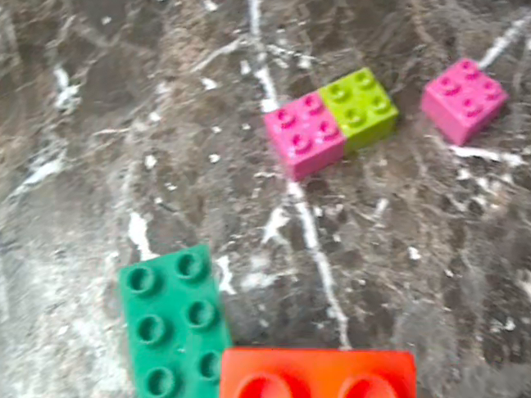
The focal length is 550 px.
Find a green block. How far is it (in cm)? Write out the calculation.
Pixel: (357, 101)
Endpoints: (346, 76), (376, 141)
Apparent size = √((376 − 346)² + (141 − 76)²) = 72 px
Physical size ≈ 3.6 cm
Distance = focal length × physical size / apparent size = 550 × 3.6 / 72 = 27.5 cm
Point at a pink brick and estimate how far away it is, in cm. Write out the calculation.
Pixel: (461, 97)
Endpoints: (436, 123), (489, 76)
Apparent size = √((489 − 436)² + (123 − 76)²) = 71 px
Physical size ≈ 3.6 cm
Distance = focal length × physical size / apparent size = 550 × 3.6 / 71 = 27.9 cm
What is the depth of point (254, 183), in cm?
29.1
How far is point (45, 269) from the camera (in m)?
0.27
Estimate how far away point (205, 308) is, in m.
0.18
